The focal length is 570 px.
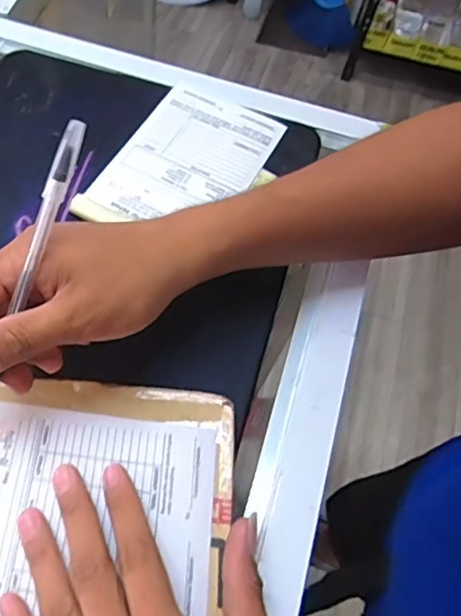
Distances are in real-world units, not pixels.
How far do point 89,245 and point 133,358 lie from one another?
0.094 meters

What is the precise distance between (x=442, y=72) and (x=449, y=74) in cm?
2.1

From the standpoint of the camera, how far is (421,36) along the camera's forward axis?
5.874ft

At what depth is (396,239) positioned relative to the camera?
384mm

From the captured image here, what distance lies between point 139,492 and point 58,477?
4.6cm

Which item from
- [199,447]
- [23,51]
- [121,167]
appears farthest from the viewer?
[23,51]

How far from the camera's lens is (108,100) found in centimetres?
46.5

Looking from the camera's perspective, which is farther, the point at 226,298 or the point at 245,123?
the point at 245,123

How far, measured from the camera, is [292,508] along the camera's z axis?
347 millimetres

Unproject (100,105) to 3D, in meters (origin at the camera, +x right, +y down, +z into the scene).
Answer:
(-0.111, -0.174, 0.457)

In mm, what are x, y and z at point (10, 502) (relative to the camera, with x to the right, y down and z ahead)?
(-123, 105, 321)

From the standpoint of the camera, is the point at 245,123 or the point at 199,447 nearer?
the point at 199,447

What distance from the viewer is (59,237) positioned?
286mm

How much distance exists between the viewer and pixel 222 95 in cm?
47.3

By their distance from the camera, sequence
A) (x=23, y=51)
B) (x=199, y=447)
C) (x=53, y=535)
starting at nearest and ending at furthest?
(x=53, y=535) < (x=199, y=447) < (x=23, y=51)

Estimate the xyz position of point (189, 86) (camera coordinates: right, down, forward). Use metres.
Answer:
(-0.035, -0.196, 0.475)

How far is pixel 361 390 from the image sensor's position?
149.8 centimetres

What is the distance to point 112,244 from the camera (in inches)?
11.62

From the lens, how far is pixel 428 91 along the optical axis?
79.24 inches

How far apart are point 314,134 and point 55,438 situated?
0.316 m

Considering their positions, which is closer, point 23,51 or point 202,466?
point 202,466

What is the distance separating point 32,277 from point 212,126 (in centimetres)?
23.9

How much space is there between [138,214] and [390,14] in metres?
1.814
